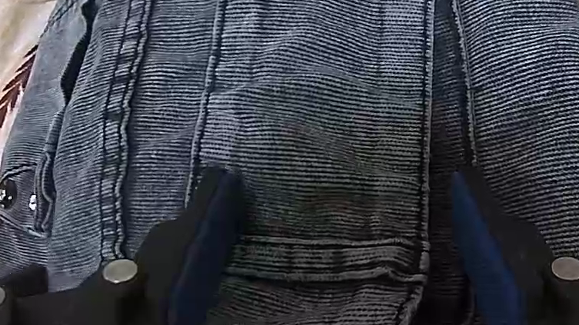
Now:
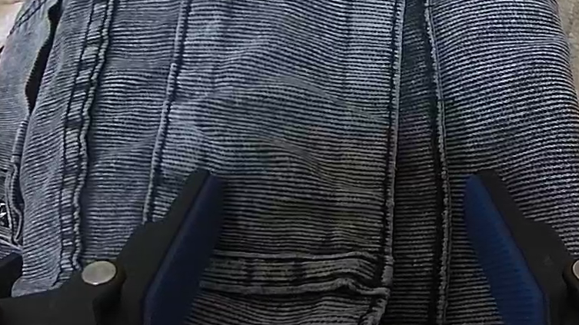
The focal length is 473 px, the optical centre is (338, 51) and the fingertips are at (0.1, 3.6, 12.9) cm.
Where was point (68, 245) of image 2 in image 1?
[110, 234]
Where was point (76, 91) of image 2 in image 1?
[115, 84]
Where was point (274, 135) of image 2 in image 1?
[311, 123]
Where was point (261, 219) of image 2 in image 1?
[300, 205]
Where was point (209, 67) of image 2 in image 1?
[247, 59]
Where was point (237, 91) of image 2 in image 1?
[275, 81]
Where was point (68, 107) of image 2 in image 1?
[106, 99]
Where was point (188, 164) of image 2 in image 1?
[225, 152]
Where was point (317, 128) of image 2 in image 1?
[353, 116]
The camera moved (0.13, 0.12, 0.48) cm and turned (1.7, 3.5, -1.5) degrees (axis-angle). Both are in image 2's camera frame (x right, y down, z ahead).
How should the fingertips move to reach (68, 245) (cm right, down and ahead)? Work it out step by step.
Same point in image 1: (110, 234)
Lens distortion: too large to triangulate
Depth ≈ 11.6 cm
Right of the camera ≈ -8.1 cm
Down from the camera ≈ 5.8 cm
Offset = (right, down, depth) − fingertips = (-8.1, 5.8, 11.6) − (0.1, 3.6, 12.9) = (-8.2, 2.2, -1.3) cm
Between the fingers? no
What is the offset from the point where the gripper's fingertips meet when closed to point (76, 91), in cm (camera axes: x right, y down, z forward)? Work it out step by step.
Same point in image 1: (115, 84)
Lens distortion: too large to triangulate
Depth ≈ 13.8 cm
Right of the camera ≈ -8.6 cm
Down from the camera ≈ 1.3 cm
Offset = (right, down, depth) − fingertips = (-8.6, 1.3, 13.8) − (0.1, 3.6, 12.9) = (-8.7, -2.3, 0.9) cm
Between the fingers? no
